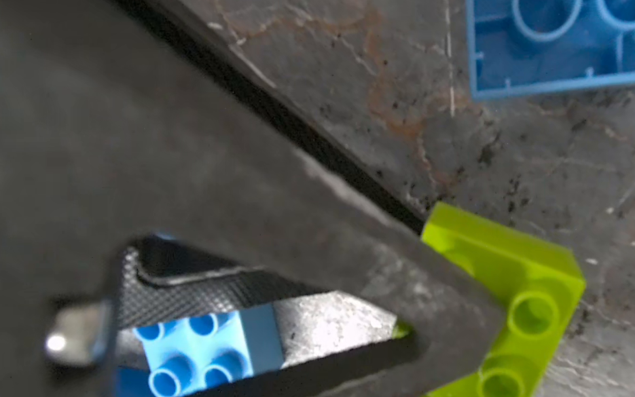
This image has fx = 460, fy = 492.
point (570,31) distance from lens: 0.093 meters.
distance camera to point (501,180): 0.116 meters.
closer one (point (280,340), point (572,18)): Point (572,18).
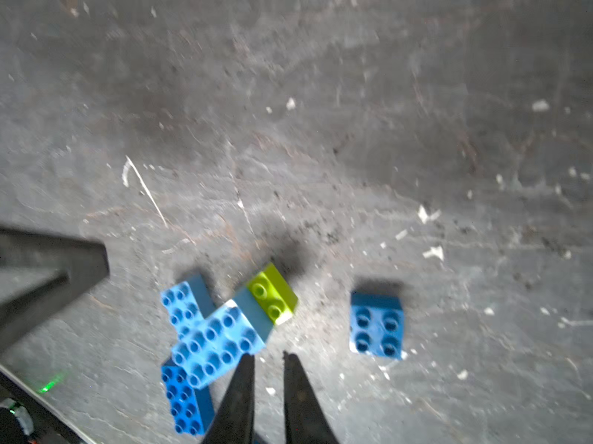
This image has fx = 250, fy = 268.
point (47,154) distance from lens: 0.233 meters.
distance camera to point (325,170): 0.178 meters.
closer one (point (470,338), point (195,286)): Point (470,338).
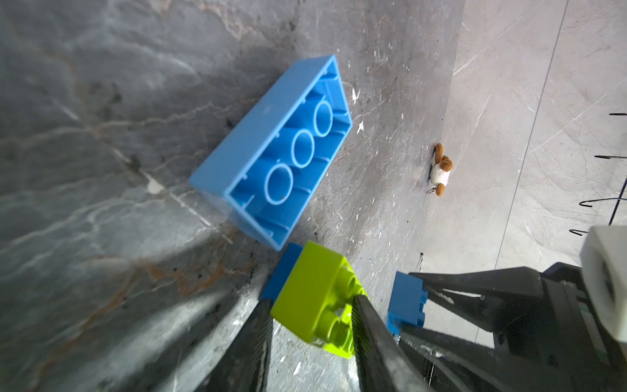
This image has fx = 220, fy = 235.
point (519,251) distance from lens: 0.557 meters.
distance camera to point (512,199): 0.546 meters.
closer one (point (66,236), point (288,254)): Point (66,236).
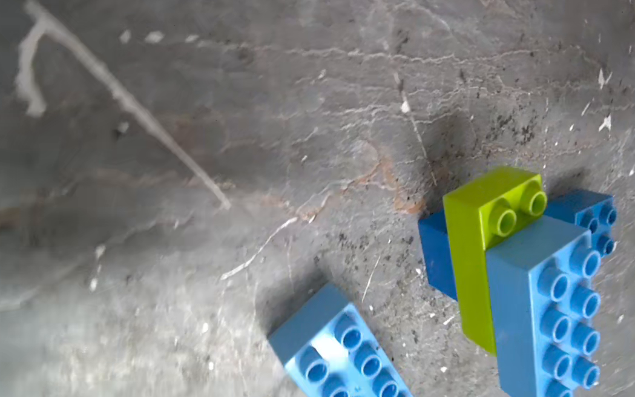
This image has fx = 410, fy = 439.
point (274,226) distance from lens: 0.146 meters.
distance camera to point (606,144): 0.220 meters.
